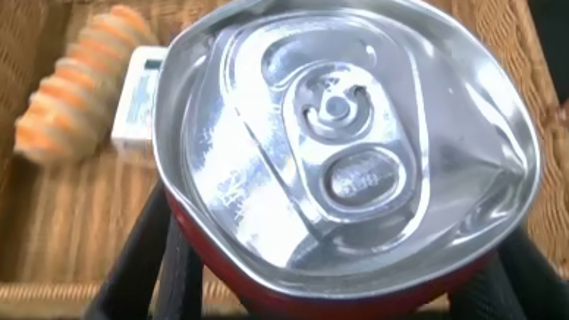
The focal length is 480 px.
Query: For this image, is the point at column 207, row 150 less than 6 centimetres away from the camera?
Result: no
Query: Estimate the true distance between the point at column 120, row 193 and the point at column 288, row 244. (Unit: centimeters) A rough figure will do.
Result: roughly 31 centimetres
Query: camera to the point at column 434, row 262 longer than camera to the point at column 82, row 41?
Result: no
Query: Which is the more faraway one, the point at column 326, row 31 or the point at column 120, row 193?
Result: the point at column 120, row 193
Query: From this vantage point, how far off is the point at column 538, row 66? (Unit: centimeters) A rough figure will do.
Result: roughly 32 centimetres
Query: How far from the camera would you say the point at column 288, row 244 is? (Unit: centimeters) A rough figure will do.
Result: roughly 9 centimetres
